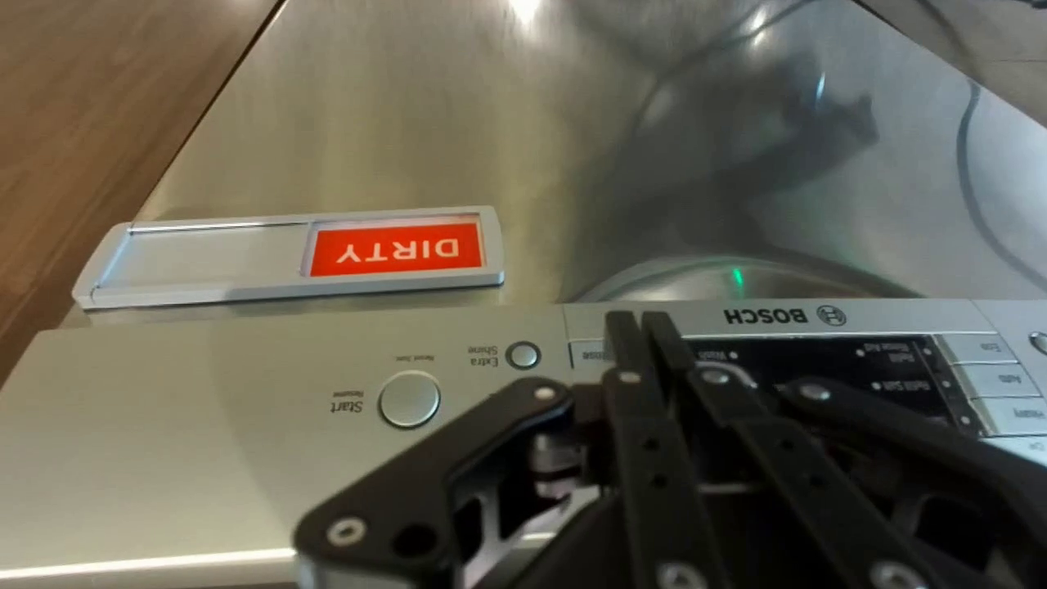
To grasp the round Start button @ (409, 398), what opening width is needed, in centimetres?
2.1 centimetres

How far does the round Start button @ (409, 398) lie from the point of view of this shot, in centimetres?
20.7 centimetres

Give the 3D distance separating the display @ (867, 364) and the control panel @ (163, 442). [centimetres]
25.3 centimetres

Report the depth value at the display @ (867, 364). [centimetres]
23.1 centimetres

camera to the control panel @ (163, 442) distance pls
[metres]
0.197 metres

